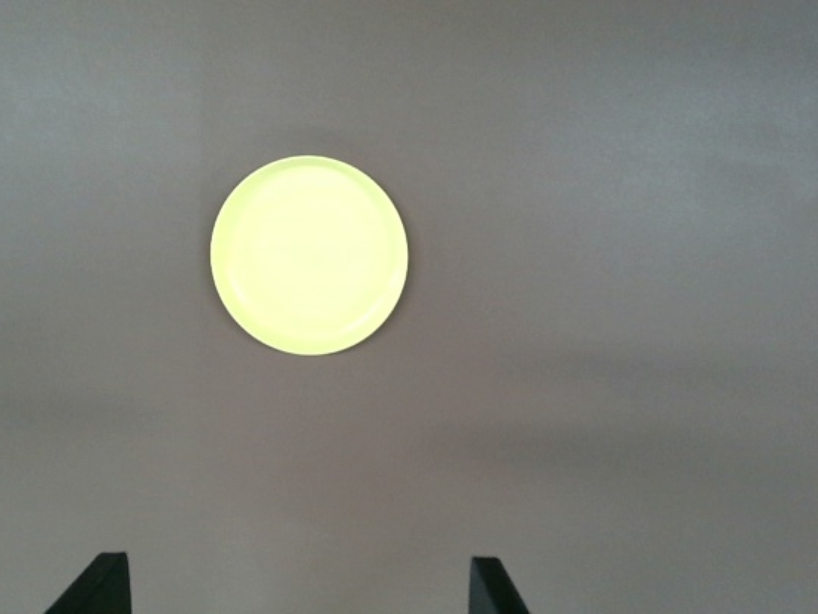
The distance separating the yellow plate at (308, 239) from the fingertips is 42 centimetres.
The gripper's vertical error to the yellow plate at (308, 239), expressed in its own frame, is 13 centimetres up.
